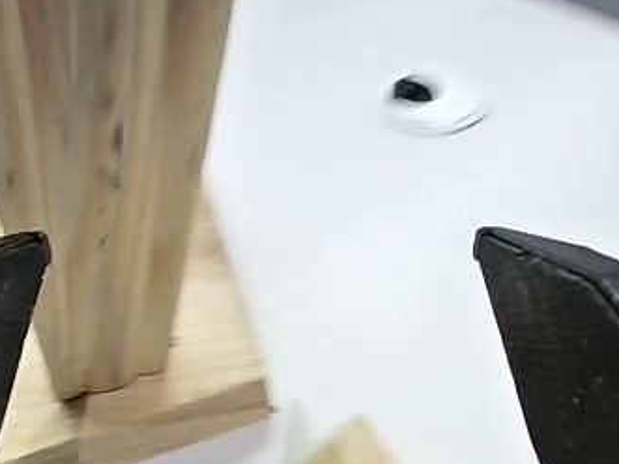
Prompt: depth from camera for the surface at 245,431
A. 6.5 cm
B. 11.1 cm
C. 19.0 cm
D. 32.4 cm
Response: C

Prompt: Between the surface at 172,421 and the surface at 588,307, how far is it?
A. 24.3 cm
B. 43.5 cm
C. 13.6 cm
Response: C

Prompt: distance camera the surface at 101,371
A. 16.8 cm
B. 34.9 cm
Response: A

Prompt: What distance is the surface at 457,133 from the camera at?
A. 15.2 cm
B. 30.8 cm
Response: B

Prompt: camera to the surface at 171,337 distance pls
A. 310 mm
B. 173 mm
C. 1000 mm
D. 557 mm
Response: B

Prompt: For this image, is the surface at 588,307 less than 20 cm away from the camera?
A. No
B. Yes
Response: B

